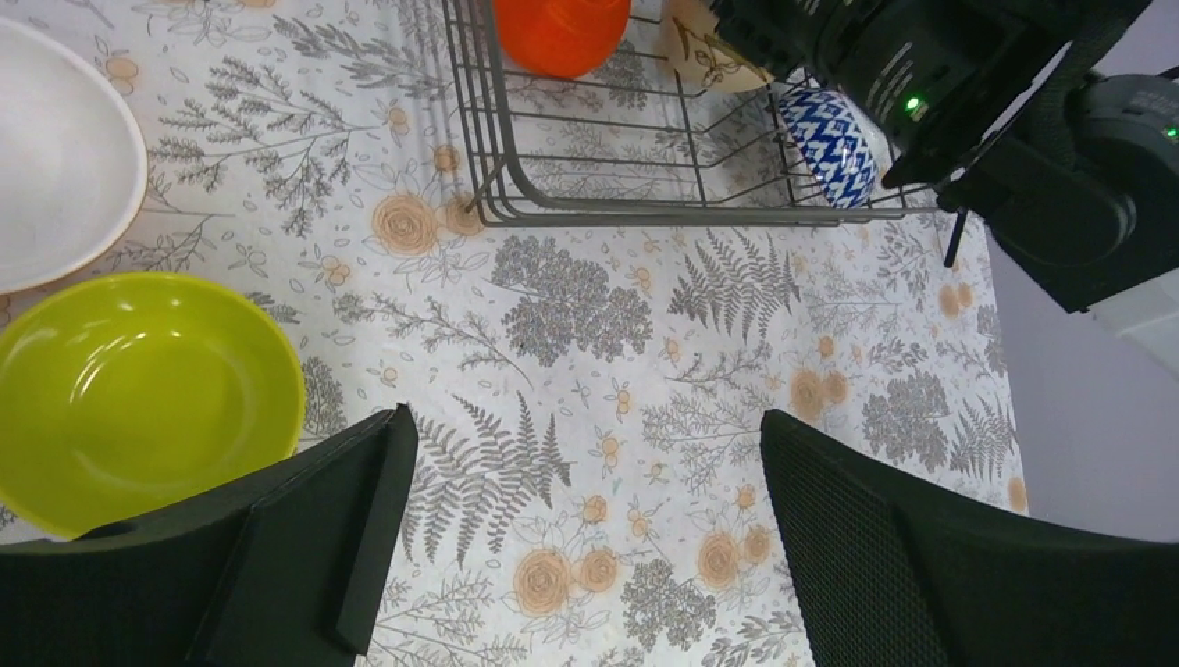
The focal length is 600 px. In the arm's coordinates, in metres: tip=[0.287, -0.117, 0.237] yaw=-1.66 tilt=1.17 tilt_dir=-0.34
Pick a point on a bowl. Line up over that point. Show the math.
Bowl: pixel (71, 139)
Going straight down, the gripper lands at: (379, 450)
Error right in the image ≈ -0.154 m
Error up in the image ≈ 0.135 m
Image right, in the arm's axes = (cos(yaw), sin(yaw)) = (cos(-1.66), sin(-1.66)) = (-0.089, -0.996)
Image up, in the arm's axes = (-sin(yaw), cos(yaw)) = (0.996, -0.089)
Move = error right × image right + error up × image up = -0.154 × (-0.089, -0.996) + 0.135 × (0.996, -0.089) = (0.148, 0.141) m
Target = tip + move = (0.287, -0.117) + (0.148, 0.141) = (0.435, 0.024) m
Length of the move = √(0.148² + 0.141²) = 0.204 m
Lined up to begin with (within 0.02 m)? 0.204 ≥ 0.02, so no
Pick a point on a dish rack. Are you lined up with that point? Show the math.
Dish rack: pixel (616, 146)
Going straight down, the gripper lands at: (379, 450)
Error right in the image ≈ 0.156 m
Error up in the image ≈ 0.238 m
Image right, in the arm's axes = (cos(yaw), sin(yaw)) = (cos(-1.66), sin(-1.66)) = (-0.089, -0.996)
Image up, in the arm's axes = (-sin(yaw), cos(yaw)) = (0.996, -0.089)
Move = error right × image right + error up × image up = 0.156 × (-0.089, -0.996) + 0.238 × (0.996, -0.089) = (0.223, -0.177) m
Target = tip + move = (0.287, -0.117) + (0.223, -0.177) = (0.510, -0.294) m
Length of the move = √(0.223² + (-0.177)²) = 0.285 m
Lined up (within 0.02 m)? 0.285 ≥ 0.02, so no
